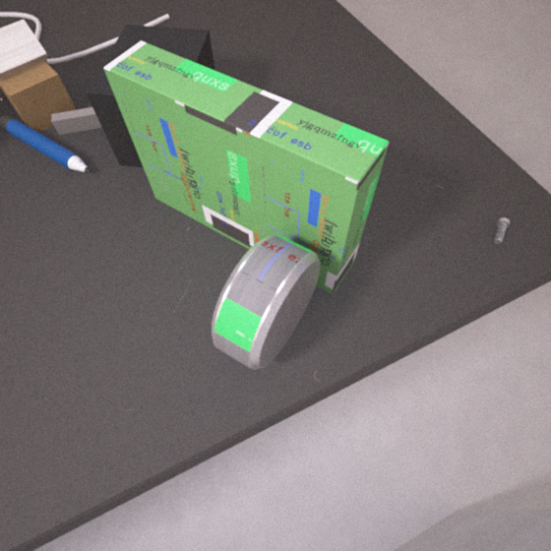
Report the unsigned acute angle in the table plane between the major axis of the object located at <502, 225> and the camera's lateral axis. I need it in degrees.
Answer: around 62 deg
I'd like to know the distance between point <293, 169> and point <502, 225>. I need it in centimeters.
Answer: around 21 centimetres
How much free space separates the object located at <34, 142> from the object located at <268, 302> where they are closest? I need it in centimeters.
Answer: around 21 centimetres
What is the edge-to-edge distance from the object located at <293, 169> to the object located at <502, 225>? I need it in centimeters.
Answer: around 12 centimetres
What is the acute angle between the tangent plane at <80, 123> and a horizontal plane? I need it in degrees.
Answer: around 90 deg
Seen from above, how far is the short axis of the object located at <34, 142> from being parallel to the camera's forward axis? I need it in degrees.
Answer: around 34 deg
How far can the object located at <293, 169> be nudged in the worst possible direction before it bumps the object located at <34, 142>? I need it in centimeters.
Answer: around 7 centimetres
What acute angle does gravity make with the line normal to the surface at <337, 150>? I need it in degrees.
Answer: around 0 deg
